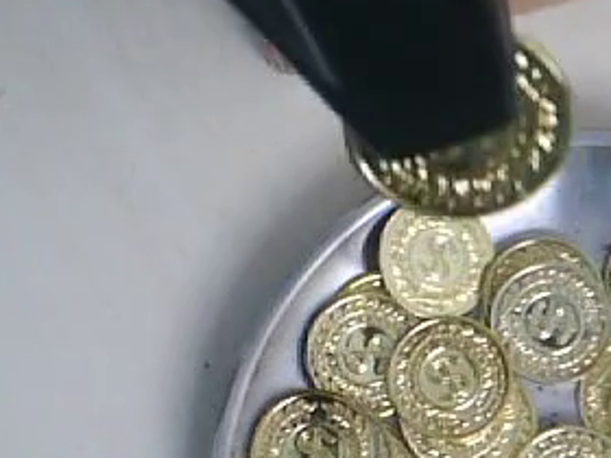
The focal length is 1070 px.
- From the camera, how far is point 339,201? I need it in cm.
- 32 centimetres
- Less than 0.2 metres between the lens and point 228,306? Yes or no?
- No
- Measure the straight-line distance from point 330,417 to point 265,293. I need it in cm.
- 4 centimetres
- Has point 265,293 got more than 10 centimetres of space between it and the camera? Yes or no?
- Yes
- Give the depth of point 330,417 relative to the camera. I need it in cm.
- 29 centimetres
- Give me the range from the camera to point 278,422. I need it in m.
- 0.29 metres
